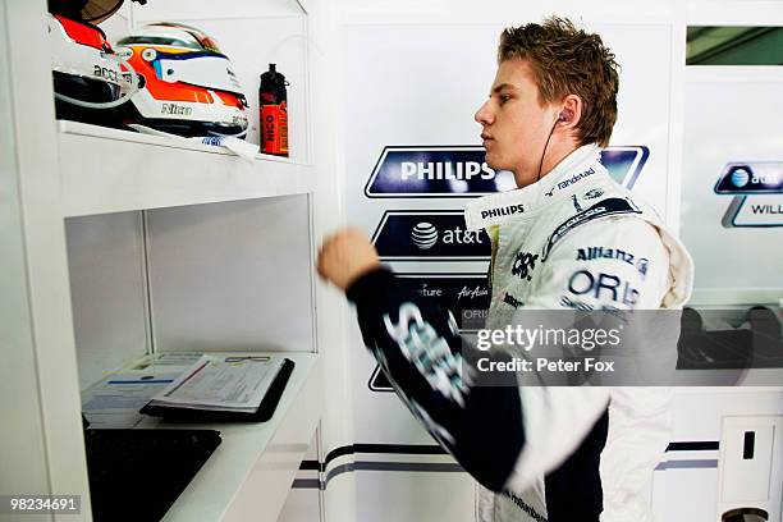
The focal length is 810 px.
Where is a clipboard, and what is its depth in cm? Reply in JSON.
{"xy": [227, 415], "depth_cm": 136.5}
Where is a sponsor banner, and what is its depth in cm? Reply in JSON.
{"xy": [470, 172], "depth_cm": 188.7}
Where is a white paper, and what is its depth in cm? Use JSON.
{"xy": [221, 384], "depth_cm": 151.7}
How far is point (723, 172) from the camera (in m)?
2.11
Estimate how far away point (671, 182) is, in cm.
189.6
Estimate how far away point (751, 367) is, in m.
1.99
